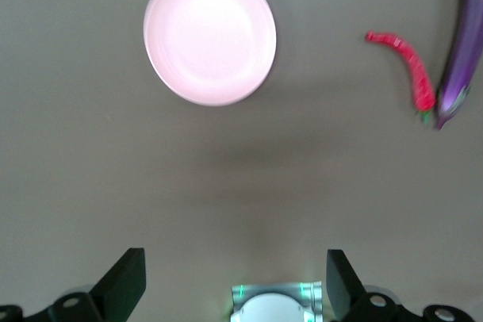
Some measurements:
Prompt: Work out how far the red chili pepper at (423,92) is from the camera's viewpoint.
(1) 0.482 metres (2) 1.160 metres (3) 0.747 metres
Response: 1

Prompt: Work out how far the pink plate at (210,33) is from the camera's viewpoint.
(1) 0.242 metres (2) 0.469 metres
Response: 2

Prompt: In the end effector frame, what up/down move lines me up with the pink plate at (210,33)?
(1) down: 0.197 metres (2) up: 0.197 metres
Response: 2

